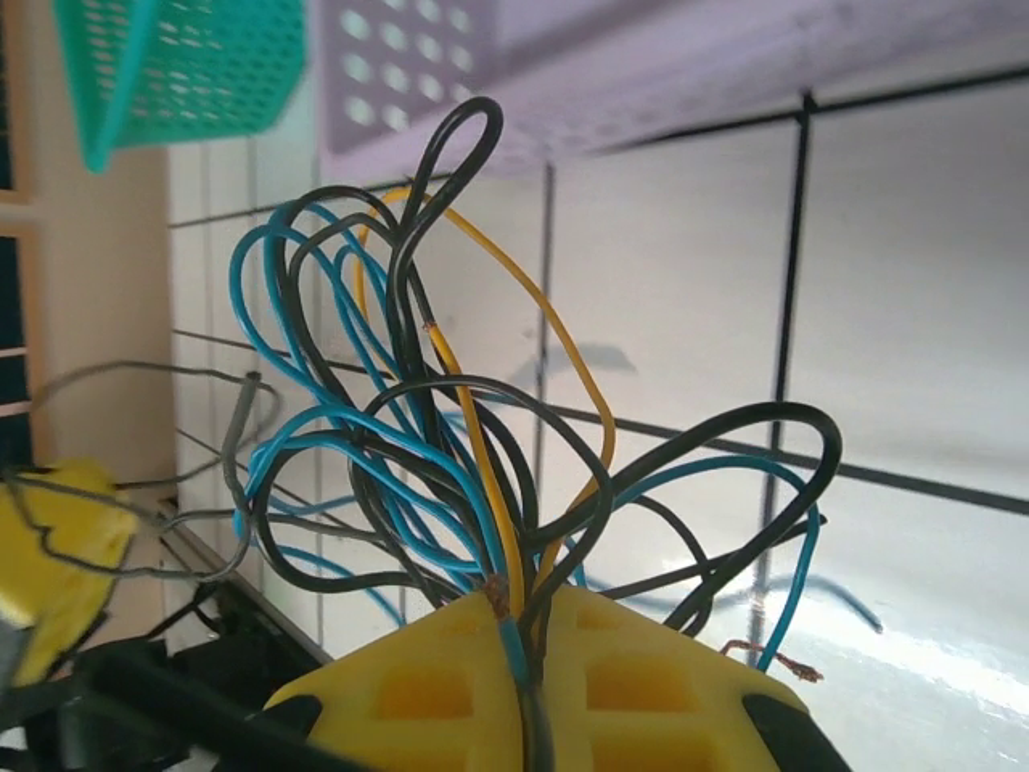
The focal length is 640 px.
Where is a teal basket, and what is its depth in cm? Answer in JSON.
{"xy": [163, 71], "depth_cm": 32.2}
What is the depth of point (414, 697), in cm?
6.9
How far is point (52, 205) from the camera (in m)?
0.609
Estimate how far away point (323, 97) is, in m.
0.215
